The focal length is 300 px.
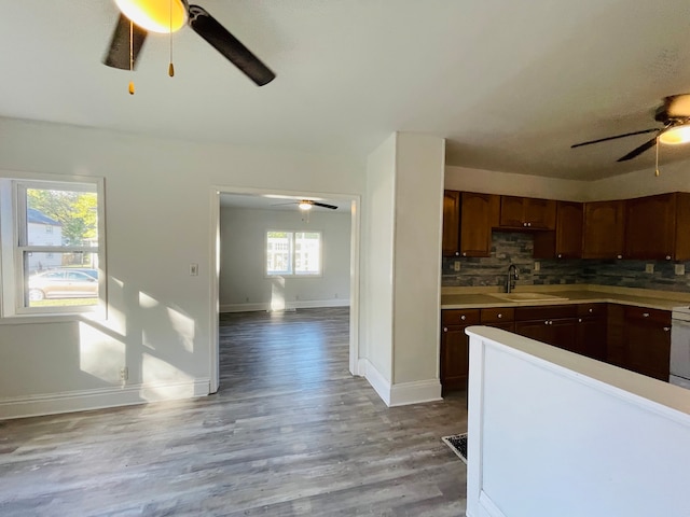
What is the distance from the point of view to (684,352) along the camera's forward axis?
9.05ft

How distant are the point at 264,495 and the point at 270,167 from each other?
273 cm

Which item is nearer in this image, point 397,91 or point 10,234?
point 397,91

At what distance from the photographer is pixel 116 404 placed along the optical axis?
8.98ft

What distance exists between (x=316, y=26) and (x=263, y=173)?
1.84 m

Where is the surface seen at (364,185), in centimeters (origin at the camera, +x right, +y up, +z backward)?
(23, 83, -341)

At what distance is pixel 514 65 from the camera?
1.67 meters

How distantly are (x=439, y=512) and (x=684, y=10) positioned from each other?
2.67 metres

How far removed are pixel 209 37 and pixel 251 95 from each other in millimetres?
877

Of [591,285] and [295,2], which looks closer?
[295,2]

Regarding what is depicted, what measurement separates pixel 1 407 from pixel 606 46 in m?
4.91

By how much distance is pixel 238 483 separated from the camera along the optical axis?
184 cm

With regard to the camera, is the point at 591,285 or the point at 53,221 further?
the point at 591,285

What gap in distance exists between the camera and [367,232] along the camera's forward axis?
340 cm

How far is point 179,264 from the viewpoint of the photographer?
9.51ft

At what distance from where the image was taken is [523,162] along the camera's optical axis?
3.43 meters

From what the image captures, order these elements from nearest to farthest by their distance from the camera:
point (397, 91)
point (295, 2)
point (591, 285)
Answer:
point (295, 2) → point (397, 91) → point (591, 285)

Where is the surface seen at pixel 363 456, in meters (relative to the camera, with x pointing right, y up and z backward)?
(0.13, -1.38, -2.09)

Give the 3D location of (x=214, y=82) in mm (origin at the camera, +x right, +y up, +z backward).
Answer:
(-833, 1121, -1897)

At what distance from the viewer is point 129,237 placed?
276cm

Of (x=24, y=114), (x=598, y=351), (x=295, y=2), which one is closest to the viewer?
(x=295, y=2)

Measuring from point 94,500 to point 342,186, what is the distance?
10.0ft

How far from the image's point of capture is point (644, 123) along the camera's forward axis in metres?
2.41
